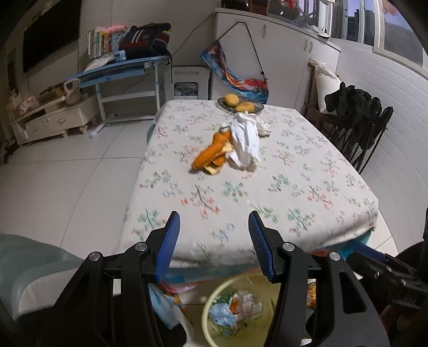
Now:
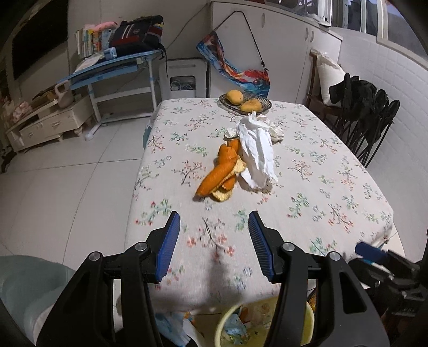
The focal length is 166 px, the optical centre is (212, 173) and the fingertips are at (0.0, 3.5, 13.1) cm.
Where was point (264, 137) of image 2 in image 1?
[251, 128]
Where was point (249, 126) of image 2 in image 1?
[239, 120]
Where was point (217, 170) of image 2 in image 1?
[210, 148]
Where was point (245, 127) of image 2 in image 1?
[236, 121]
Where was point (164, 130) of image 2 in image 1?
[168, 123]
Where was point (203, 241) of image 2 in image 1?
[194, 202]
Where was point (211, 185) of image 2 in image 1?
[203, 159]
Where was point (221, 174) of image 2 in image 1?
[212, 151]
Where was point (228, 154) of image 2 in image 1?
[219, 138]
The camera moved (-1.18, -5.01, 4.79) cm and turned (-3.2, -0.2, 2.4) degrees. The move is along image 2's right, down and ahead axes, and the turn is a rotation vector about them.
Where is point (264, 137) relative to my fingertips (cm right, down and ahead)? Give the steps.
Same point in image 1: (251, 128)
Lens distortion: small
With the camera's turn undone = (251, 128) rotated by (3.2, 0.2, -2.4) degrees = (250, 116)
Disparity in y = 116 - 137 = -21 px
Pixels from centre = 116 - 173 = -57 px
Depth = (focal length × move down - pixels from centre × move ahead) / disparity = (166 × (-5.01) - (-57) × 4.79) / (-21) = (-831.66 - (-273.03)) / (-21) = -558.63 / (-21) = 26.6 cm
Right of the camera ≈ 8.8 cm
Down from the camera ≈ -6.2 cm
Offset = (right, down, depth) - fingertips = (8.8, -6.2, 26.6) - (0.0, 3.5, 13.1) = (8.8, -9.7, 13.5) cm
Between the fingers? no
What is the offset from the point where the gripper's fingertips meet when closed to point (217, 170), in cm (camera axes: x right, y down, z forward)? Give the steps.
Same point in image 1: (210, 148)
Lens distortion: small
With the camera's turn undone = (210, 148) rotated by (3.2, 0.2, -2.4) degrees = (209, 139)
Disparity in y = 139 - 170 = -31 px
Pixels from centre = 139 - 173 = -34 px
Depth = (focal length × move down - pixels from centre × move ahead) / disparity = (166 × (-5.01) - (-34) × 4.79) / (-31) = (-831.66 - (-162.86)) / (-31) = -668.8 / (-31) = 21.6 cm
Right of the camera = (x - centre x) × depth / focal length = (217 - 212) × 21.6 / 166 = 0.7 cm
Down from the camera = (y - centre y) × depth / focal length = (170 - 173) × 21.6 / 166 = -0.4 cm
Offset = (right, down, depth) - fingertips = (0.7, -0.4, 21.6) - (0.0, 3.5, 13.1) = (0.7, -3.9, 8.5) cm
Between the fingers? no
